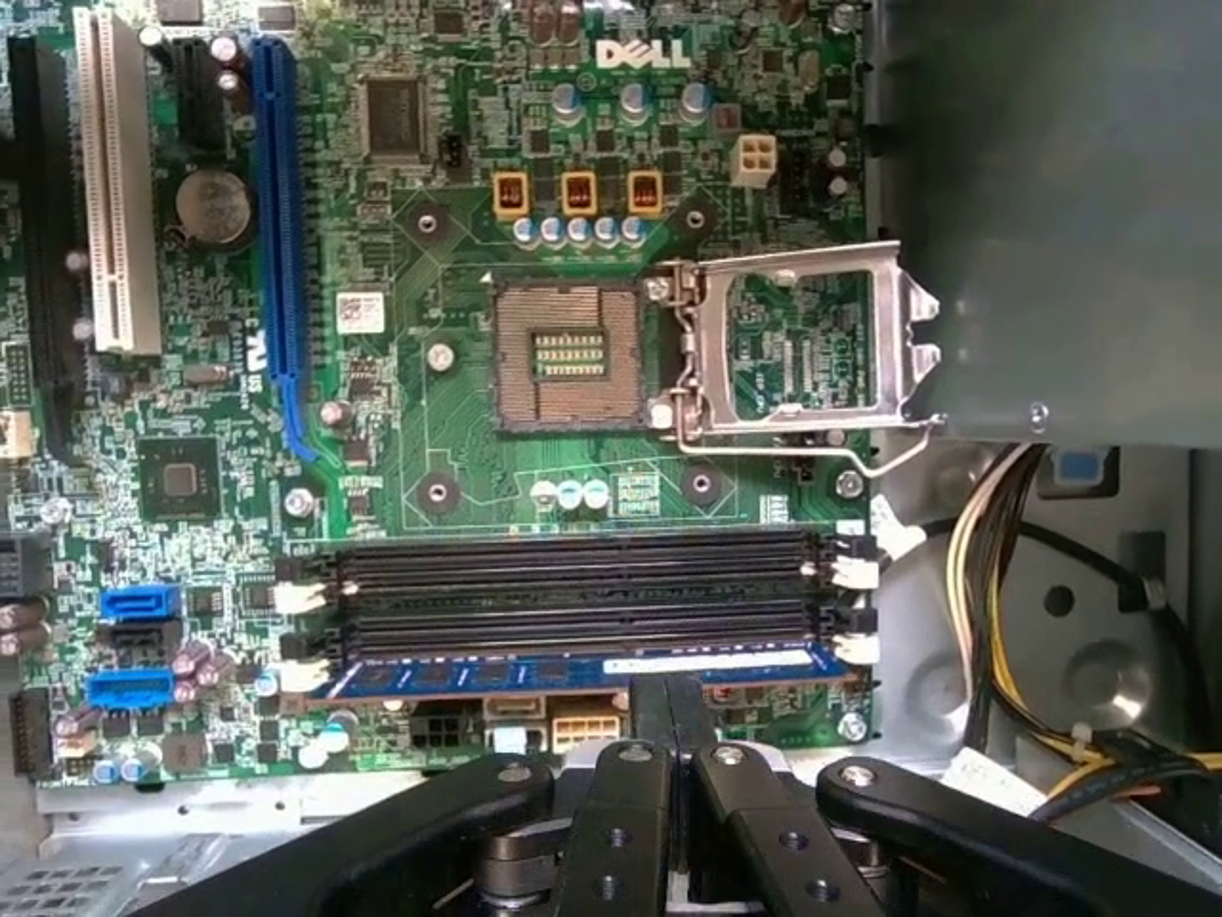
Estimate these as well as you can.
how wide the open processor socket at x=573, y=354 is?
1. 7.4cm 2. 4.0cm
2.
Could you estimate how far the open processor socket at x=573, y=354 is from the camera?
1. 53.5cm 2. 21.2cm 3. 33.7cm
2.
Depth to the ram at x=573, y=673, please.
1. 19.5cm 2. 10.6cm 3. 5.7cm 4. 3.1cm
1.
